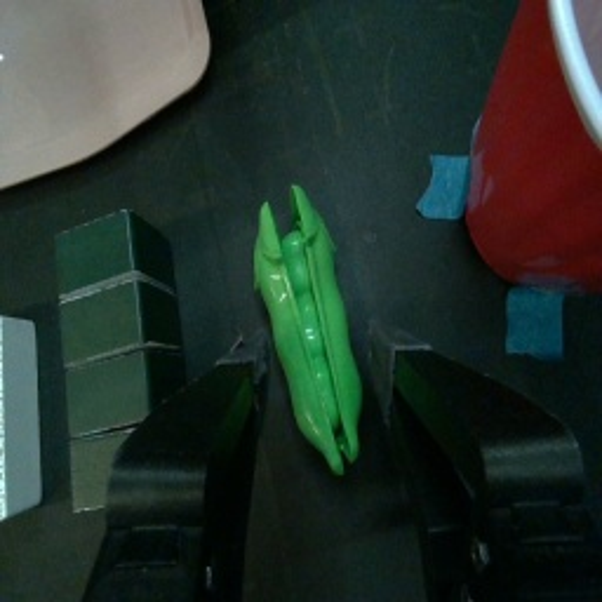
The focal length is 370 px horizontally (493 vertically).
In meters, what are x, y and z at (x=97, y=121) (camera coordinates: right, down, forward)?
(-0.104, -0.068, 0.186)

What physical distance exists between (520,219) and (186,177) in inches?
5.60

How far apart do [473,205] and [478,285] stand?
0.028 m

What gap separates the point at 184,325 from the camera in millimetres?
169

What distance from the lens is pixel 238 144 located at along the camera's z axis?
0.585 ft

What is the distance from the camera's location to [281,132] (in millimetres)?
177

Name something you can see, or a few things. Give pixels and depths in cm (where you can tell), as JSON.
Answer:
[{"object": "dark green sushi roll", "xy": [118, 318], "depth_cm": 14.4}, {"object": "green pea pod", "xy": [306, 330]}, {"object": "red cup", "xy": [553, 142]}]

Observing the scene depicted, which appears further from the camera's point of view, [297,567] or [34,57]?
[34,57]

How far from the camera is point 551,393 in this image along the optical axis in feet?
0.487

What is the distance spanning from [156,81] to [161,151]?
27 mm

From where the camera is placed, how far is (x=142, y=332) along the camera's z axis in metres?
0.142

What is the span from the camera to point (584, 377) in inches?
5.83

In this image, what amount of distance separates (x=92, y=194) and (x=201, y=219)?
0.194 feet

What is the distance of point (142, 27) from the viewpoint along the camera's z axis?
0.624 feet

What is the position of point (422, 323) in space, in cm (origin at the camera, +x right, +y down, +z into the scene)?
(5.1, 0.8, 15.8)

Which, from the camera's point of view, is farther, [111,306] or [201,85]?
[201,85]

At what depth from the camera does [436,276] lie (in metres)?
0.160
